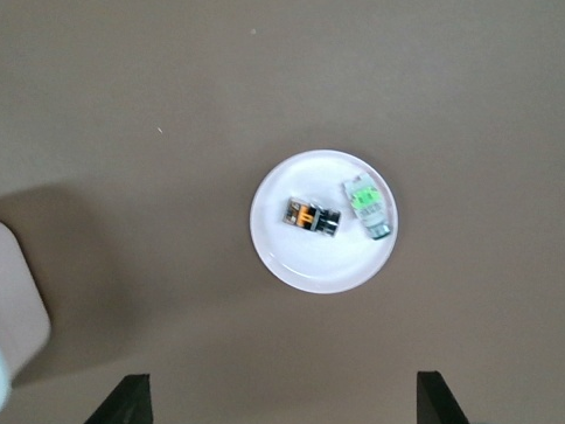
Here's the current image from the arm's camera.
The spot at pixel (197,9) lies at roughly 0.548 m from the camera.
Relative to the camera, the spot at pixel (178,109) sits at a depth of 0.572 m.
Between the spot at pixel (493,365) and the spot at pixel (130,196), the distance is 0.542 m.
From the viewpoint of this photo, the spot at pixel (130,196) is 0.598 m away.
